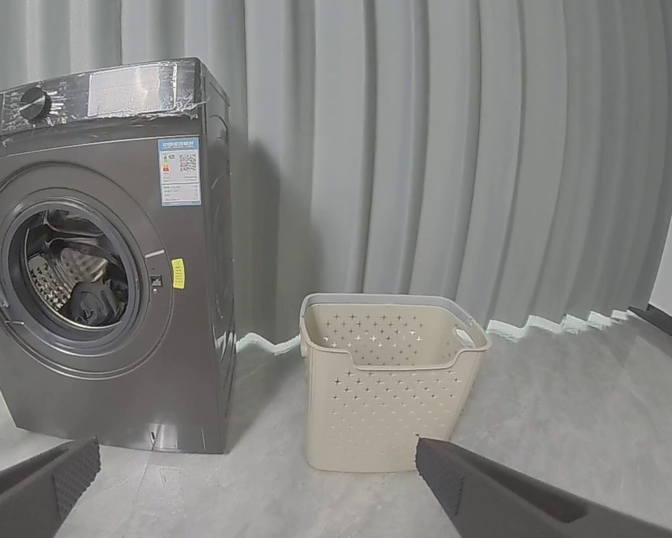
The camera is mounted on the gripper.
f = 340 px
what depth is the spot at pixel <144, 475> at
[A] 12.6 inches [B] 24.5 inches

[B]

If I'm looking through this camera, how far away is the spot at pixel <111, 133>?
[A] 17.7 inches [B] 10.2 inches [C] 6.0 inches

[A]

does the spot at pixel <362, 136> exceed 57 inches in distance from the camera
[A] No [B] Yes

[A]

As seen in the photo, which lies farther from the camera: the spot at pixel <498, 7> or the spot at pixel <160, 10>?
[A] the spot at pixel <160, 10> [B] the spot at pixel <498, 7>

[B]

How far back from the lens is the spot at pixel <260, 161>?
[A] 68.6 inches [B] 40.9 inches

[B]

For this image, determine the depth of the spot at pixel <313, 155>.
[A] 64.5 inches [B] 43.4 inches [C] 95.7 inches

[B]

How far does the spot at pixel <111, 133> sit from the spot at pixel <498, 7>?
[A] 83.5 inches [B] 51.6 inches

[B]

